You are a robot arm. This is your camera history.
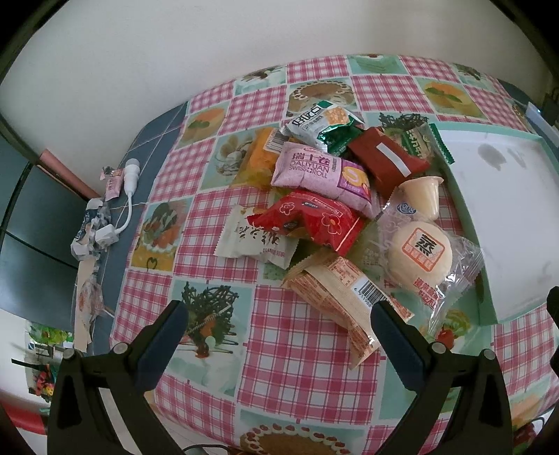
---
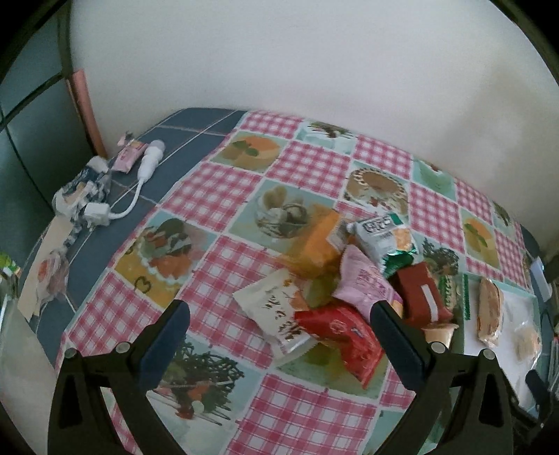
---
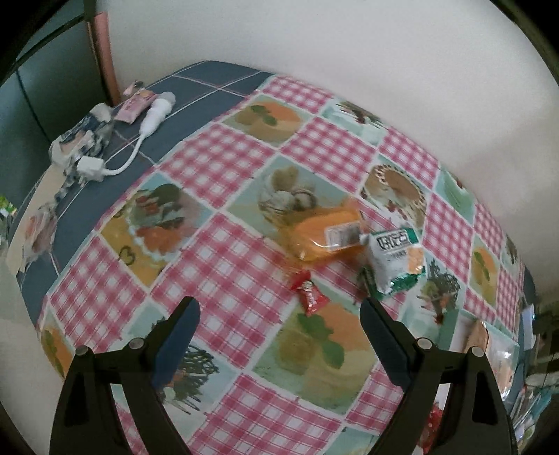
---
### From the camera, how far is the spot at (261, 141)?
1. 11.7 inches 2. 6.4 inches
1

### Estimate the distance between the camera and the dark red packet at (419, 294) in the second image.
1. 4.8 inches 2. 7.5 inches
2

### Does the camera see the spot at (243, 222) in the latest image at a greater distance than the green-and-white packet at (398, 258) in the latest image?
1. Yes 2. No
1

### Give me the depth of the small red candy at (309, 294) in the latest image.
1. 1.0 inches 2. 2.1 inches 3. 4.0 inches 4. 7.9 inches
4

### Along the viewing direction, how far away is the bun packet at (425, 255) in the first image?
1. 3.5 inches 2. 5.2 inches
2

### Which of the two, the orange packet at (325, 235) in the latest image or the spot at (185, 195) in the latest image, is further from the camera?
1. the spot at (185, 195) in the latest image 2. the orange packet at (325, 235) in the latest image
1

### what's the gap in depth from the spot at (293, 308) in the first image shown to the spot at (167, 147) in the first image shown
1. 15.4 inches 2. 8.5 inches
2

